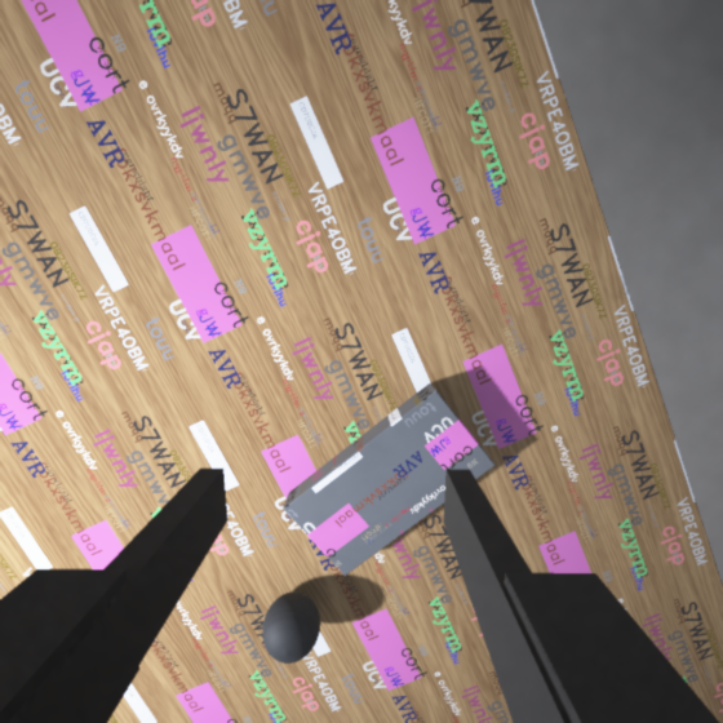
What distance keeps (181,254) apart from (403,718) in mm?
391

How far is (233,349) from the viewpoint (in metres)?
0.23

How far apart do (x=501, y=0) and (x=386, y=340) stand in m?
0.21

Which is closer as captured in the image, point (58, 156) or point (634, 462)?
point (58, 156)

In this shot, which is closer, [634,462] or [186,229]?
[186,229]

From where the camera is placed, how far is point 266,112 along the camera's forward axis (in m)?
0.21

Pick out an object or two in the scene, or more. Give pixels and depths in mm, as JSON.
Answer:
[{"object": "box", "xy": [385, 480], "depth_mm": 225}, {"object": "ball", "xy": [291, 628], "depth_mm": 226}]

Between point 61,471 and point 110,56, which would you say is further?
point 61,471

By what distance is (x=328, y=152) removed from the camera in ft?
0.70

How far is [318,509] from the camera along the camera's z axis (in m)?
0.23

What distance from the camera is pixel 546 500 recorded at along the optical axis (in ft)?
0.83

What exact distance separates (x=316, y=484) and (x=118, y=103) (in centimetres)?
26.2

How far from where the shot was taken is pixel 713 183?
105.9cm

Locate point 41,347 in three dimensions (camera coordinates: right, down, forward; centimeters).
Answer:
(-21.1, -0.9, 22.9)

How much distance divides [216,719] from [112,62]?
469 mm

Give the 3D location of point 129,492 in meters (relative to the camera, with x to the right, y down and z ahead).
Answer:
(-0.164, 0.093, 0.246)

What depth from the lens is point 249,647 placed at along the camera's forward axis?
267 mm

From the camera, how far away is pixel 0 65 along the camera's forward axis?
0.20 m
